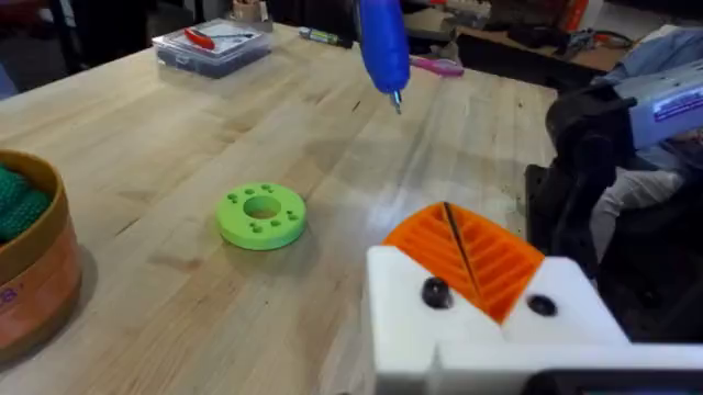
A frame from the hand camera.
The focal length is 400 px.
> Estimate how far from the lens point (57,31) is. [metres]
roughly 2.298m
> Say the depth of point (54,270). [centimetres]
roughly 26.5cm
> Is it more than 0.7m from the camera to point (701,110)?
no
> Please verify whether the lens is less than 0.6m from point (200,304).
yes
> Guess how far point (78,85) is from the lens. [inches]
roughly 23.7in
